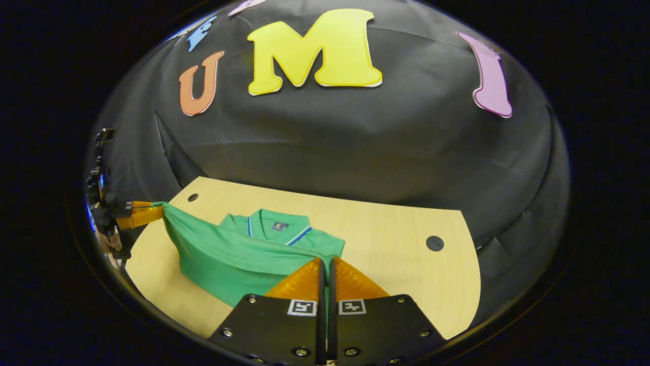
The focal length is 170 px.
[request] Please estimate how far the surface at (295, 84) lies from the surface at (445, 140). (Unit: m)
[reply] about 0.397 m
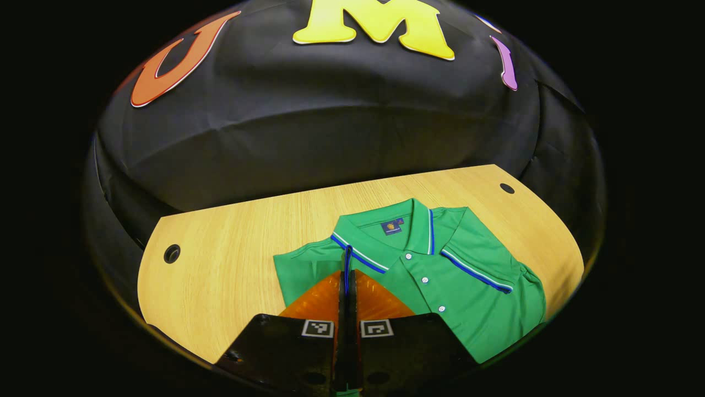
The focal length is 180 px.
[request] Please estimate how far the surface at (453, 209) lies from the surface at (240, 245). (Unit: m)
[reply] about 0.382 m
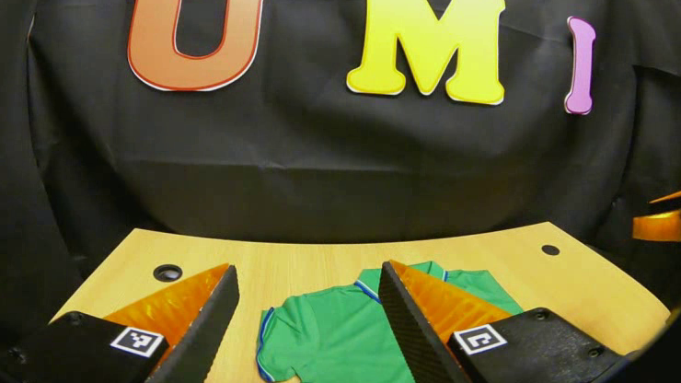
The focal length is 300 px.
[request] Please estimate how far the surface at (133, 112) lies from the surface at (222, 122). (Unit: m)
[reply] about 0.184 m
